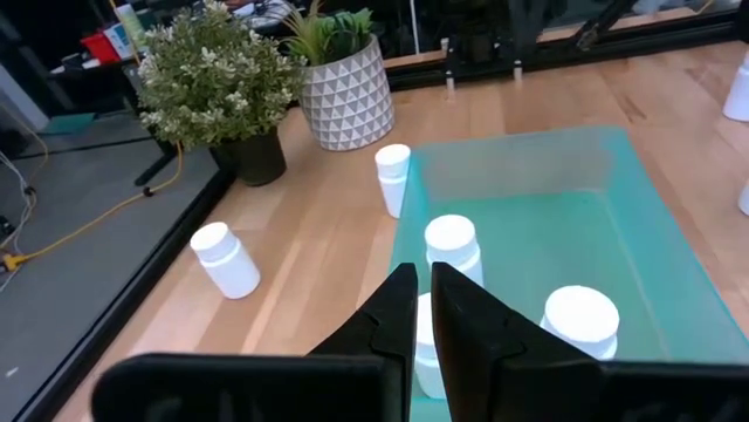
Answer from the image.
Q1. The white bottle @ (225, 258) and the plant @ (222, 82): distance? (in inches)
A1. 7.7

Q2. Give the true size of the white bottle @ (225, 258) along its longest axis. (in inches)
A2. 3.0

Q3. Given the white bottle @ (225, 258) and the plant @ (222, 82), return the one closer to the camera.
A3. white bottle

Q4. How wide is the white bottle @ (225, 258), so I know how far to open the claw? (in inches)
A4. 1.5

